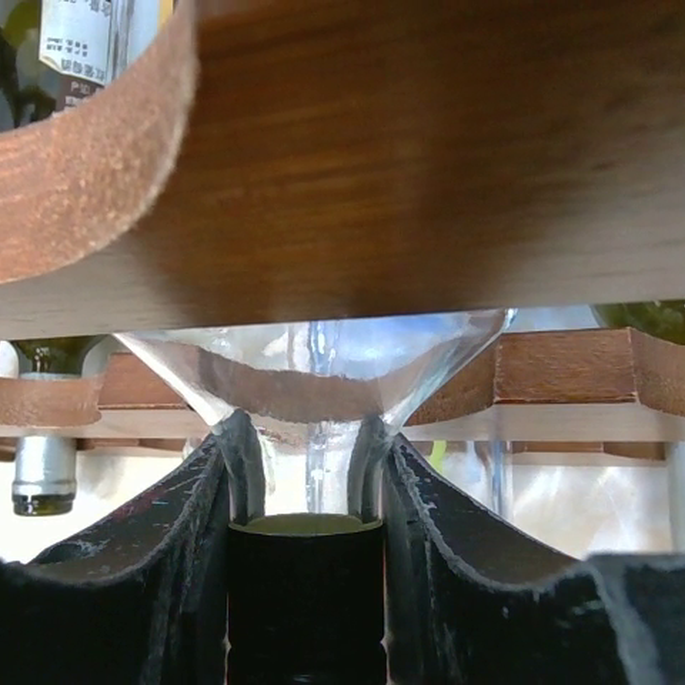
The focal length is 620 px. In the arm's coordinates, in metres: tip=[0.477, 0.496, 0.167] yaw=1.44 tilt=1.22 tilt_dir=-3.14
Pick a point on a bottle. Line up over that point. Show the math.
Bottle: at (64, 49)
Where the gripper would land: (312, 431)
Gap right in the image ≈ -0.145 m
Gap up in the image ≈ 0.201 m
Image right, in the arm's axes = (cos(yaw), sin(yaw)) = (cos(1.44), sin(1.44)) = (0.130, 0.991)
Image up, in the arm's axes = (-sin(yaw), cos(yaw)) = (-0.991, 0.130)
Move = gap right × image right + gap up × image up = -0.145 × (0.130, 0.991) + 0.201 × (-0.991, 0.130) = (-0.218, -0.118) m
New position = tip + move = (0.477, 0.496) + (-0.218, -0.118) = (0.259, 0.378) m
Distance to move = √((-0.218)² + (-0.118)²) = 0.248 m
Already lined up (within 0.02 m)? 0.248 ≥ 0.02, so no
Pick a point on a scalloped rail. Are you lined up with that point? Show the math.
Scalloped rail: at (582, 388)
Where the gripper would land: (312, 431)
Gap right in the image ≈ 0.060 m
Gap up in the image ≈ 0.001 m
Image right, in the arm's axes = (cos(yaw), sin(yaw)) = (cos(1.44), sin(1.44)) = (0.130, 0.991)
Image up, in the arm's axes = (-sin(yaw), cos(yaw)) = (-0.991, 0.130)
Move = gap right × image right + gap up × image up = 0.060 × (0.130, 0.991) + 0.001 × (-0.991, 0.130) = (0.007, 0.060) m
New position = tip + move = (0.477, 0.496) + (0.007, 0.060) = (0.484, 0.556) m
Distance to move = √(0.007² + 0.060²) = 0.060 m
Lined up (within 0.02 m)? 0.060 ≥ 0.02, so no
